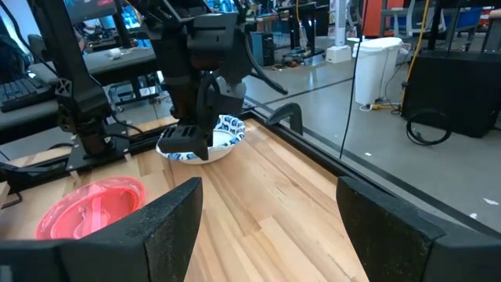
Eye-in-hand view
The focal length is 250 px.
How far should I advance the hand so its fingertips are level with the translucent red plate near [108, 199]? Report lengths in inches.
10.9 inches
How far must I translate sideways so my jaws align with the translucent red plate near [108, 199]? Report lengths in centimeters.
25.3 centimeters to the left
